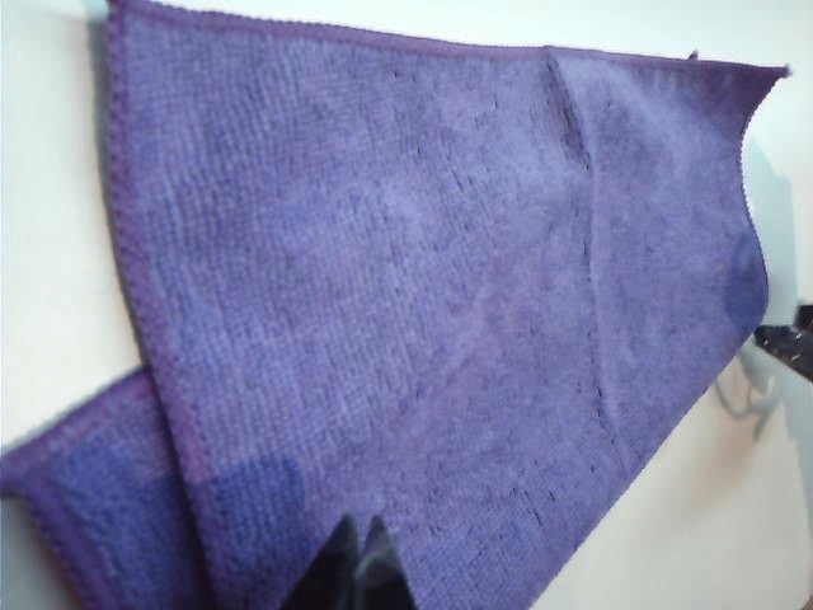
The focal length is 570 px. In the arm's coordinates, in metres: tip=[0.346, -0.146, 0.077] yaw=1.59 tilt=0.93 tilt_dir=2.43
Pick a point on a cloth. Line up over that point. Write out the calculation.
Cloth: pixel (438, 278)
Where the gripper would land: (264, 503)
Error right in the picture ≈ 0.046 m
Error up in the picture ≈ 0.054 m
Picture right, in the arm's axes = (cos(yaw), sin(yaw)) = (cos(1.59), sin(1.59)) = (-0.019, 1.000)
Picture up, in the arm's axes = (-sin(yaw), cos(yaw)) = (-1.000, -0.019)
Move = error right * picture right + error up * picture up = 0.046 * (-0.019, 1.000) + 0.054 * (-1.000, -0.019) = (-0.055, 0.045) m
Target = tip + move = (0.346, -0.146) + (-0.055, 0.045) = (0.291, -0.101) m
Length of the move = sqrt((-0.055)^2 + 0.045^2) = 0.071 m
Lined up already (within 0.02 m)? 0.071 >= 0.02, so no
